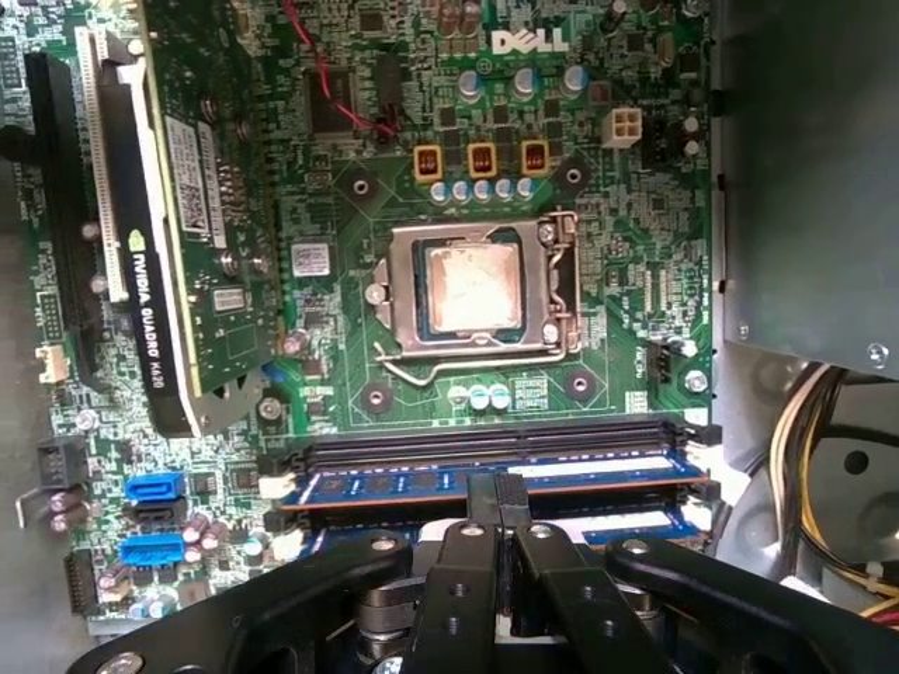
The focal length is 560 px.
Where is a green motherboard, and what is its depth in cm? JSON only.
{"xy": [436, 218], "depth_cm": 19.5}
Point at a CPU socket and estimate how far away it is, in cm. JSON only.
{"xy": [469, 291], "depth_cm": 19.5}
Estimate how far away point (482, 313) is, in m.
0.197
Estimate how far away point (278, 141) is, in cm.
19.2
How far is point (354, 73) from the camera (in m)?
0.190
